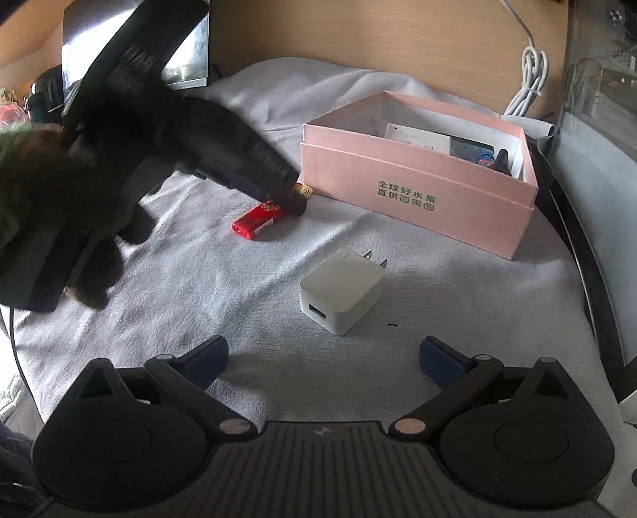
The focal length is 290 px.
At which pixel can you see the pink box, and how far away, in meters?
[418,199], 0.222 meters

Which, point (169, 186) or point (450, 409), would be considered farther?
point (169, 186)

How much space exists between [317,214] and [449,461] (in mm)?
224

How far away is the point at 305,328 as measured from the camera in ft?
0.545

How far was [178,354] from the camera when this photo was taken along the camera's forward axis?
0.151 metres

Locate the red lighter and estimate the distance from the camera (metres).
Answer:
(256,221), 0.226 metres

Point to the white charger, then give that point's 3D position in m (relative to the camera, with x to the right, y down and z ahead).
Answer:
(340, 293), at (0.010, 0.014, 0.159)

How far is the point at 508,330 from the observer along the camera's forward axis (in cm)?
15.9

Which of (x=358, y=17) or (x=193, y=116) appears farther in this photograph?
(x=358, y=17)

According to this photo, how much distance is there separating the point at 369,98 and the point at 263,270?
26.1 centimetres

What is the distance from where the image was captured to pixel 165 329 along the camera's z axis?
0.535ft

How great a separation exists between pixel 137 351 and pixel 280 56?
1.809ft

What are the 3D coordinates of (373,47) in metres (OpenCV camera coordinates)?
(0.086, -0.365, 0.390)

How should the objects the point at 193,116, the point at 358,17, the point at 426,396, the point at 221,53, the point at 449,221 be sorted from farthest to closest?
the point at 221,53 → the point at 358,17 → the point at 449,221 → the point at 426,396 → the point at 193,116

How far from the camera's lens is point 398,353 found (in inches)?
6.03

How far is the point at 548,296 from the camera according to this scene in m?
0.170

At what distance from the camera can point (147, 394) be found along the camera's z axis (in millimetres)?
73

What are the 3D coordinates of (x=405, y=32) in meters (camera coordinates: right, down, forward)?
(0.133, -0.374, 0.349)

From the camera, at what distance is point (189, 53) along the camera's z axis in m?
0.378

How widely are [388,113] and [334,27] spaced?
21.7 cm
